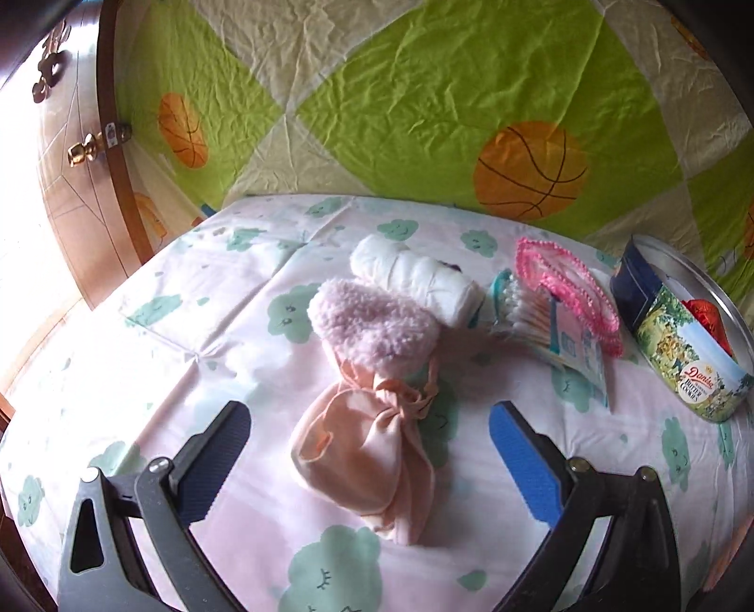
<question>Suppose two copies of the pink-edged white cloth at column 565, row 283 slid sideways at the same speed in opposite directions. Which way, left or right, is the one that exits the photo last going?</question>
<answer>left</answer>
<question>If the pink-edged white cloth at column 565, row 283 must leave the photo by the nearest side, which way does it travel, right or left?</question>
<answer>right</answer>
